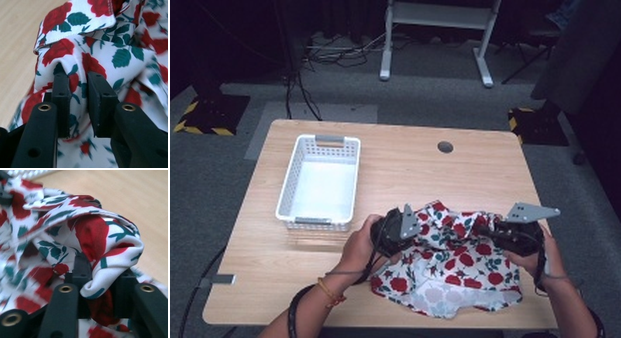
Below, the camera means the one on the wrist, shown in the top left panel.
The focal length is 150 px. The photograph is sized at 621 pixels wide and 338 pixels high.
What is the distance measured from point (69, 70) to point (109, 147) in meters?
0.10

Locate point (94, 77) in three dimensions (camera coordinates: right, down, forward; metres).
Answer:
(0.006, -0.004, 0.095)

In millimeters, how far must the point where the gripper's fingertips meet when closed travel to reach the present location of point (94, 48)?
35

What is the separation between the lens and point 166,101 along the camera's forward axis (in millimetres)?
163

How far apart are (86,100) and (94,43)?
0.05 metres

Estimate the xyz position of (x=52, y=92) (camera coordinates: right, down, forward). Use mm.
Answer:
(-17, 5, 79)

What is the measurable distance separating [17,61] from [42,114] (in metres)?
0.20

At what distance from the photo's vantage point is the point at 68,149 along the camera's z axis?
15.5cm

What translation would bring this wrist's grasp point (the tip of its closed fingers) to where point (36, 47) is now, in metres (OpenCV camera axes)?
(-0.039, -0.040, 0.022)

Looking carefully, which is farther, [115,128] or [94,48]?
[94,48]

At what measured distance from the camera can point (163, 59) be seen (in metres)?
0.20

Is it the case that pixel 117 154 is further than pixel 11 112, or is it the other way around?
pixel 11 112

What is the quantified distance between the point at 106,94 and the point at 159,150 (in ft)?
0.11

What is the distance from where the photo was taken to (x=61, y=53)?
96mm

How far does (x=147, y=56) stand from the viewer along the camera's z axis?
0.13 meters

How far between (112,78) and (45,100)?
4.9cm

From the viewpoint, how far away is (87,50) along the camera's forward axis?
111 mm

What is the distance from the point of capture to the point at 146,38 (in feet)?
0.71

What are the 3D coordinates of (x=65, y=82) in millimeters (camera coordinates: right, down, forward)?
(-11, -1, 88)

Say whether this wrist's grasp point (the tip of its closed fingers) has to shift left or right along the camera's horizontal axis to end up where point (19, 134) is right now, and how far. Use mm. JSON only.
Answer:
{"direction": "left", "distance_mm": 25}

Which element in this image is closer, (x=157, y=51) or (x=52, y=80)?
(x=52, y=80)

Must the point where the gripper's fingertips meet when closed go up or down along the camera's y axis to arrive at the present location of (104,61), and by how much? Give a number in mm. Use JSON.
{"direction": "up", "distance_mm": 23}

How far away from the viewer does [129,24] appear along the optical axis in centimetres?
15.6

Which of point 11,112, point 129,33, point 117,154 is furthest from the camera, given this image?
point 11,112

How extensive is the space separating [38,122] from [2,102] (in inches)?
6.61

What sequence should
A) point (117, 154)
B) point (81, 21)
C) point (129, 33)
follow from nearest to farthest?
1. point (117, 154)
2. point (81, 21)
3. point (129, 33)

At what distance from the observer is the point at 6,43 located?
10.28 inches
